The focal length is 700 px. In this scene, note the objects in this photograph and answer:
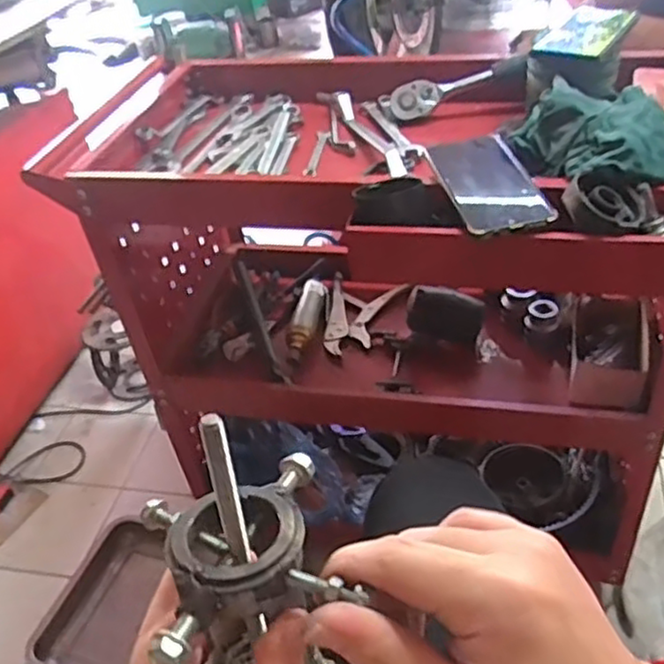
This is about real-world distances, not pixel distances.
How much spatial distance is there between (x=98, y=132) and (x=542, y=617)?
0.784 m

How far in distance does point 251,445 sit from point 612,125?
72.8 centimetres

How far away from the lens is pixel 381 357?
0.994m

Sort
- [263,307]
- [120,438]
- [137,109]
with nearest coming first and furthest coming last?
[137,109], [263,307], [120,438]

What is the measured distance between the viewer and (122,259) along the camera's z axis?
2.794 ft

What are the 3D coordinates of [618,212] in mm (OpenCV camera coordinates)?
(240, -99, 589)

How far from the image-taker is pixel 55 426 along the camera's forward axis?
1456mm

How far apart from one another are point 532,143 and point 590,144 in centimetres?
6.8

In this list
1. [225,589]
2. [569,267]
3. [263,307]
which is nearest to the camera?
[225,589]

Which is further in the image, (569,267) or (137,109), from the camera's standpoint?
(137,109)

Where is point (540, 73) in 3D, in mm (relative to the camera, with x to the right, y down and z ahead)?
(228, -279, 781)

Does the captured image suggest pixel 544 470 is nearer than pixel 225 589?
No

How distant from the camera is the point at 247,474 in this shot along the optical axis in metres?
1.124

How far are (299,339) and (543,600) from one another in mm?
806

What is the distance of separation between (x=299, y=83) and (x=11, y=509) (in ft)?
3.010

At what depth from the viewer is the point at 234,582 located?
23.3 centimetres

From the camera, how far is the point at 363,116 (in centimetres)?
91.4

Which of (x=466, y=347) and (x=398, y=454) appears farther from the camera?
(x=398, y=454)

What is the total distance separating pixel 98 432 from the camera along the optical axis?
1434mm

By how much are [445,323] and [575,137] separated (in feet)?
1.221

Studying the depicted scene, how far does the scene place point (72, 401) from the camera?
4.921ft

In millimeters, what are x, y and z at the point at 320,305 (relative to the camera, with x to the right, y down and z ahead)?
(-17, -39, 1055)

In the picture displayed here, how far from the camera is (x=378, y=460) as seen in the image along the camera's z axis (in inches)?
45.82
